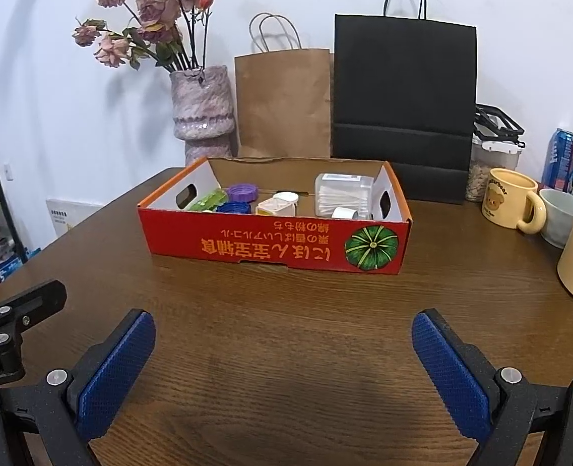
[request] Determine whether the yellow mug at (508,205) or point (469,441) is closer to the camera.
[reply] Point (469,441).
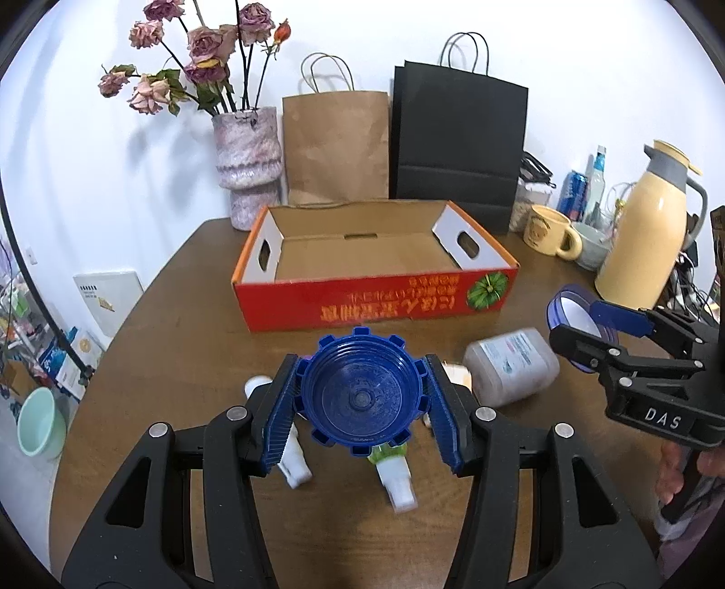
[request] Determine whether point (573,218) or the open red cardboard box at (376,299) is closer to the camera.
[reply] The open red cardboard box at (376,299).
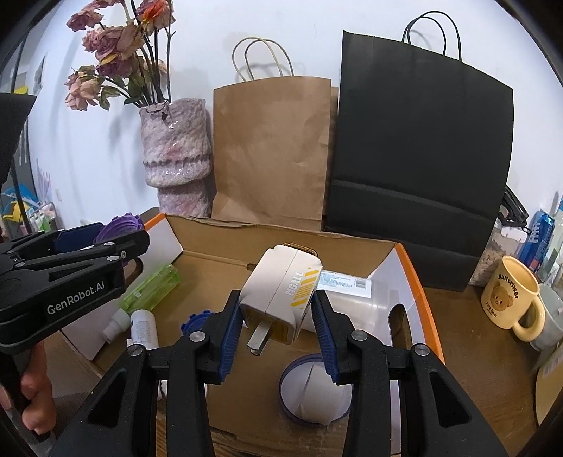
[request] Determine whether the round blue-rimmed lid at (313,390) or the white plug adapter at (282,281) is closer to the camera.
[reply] The white plug adapter.
